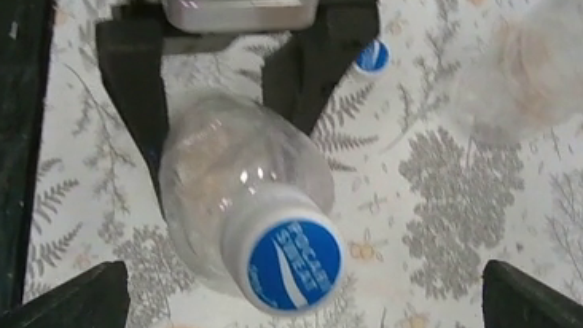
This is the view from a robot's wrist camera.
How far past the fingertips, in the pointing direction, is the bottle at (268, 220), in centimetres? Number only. 1.4
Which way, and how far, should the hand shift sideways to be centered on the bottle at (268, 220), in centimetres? 0.9 to the left
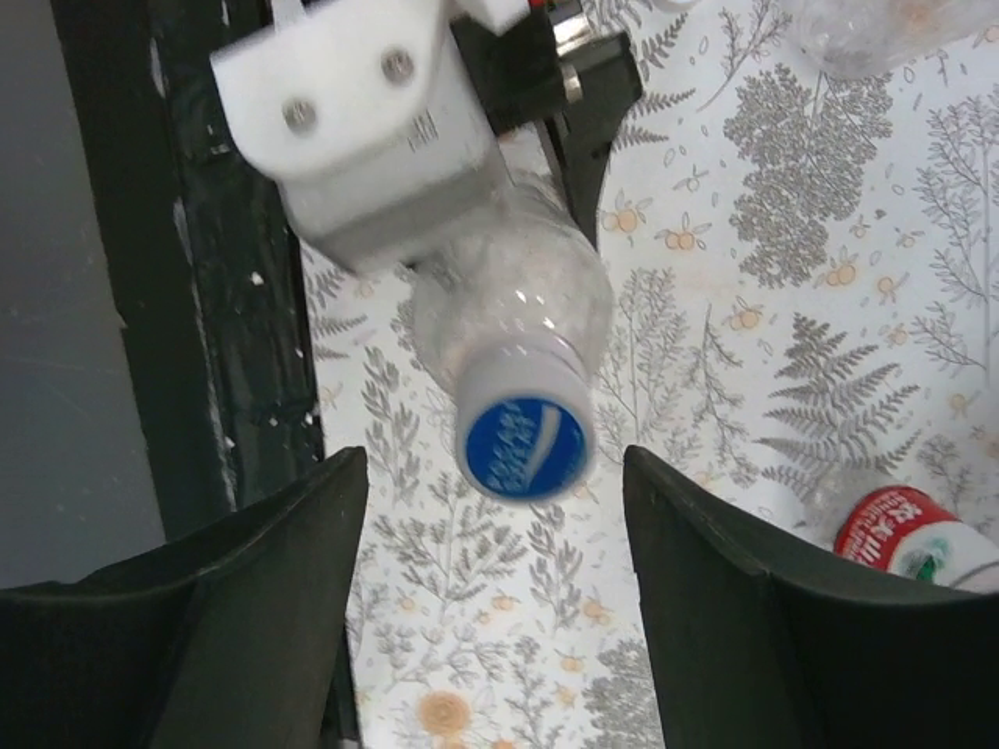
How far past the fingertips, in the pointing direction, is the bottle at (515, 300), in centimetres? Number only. 3.0
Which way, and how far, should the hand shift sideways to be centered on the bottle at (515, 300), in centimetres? 0.5 to the right
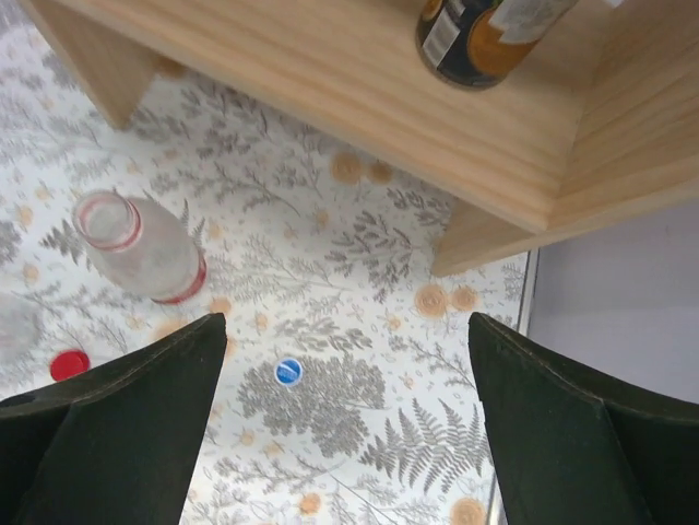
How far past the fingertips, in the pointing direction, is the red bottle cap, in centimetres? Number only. 10.7
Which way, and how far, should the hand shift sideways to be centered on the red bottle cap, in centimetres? 26.6 to the left
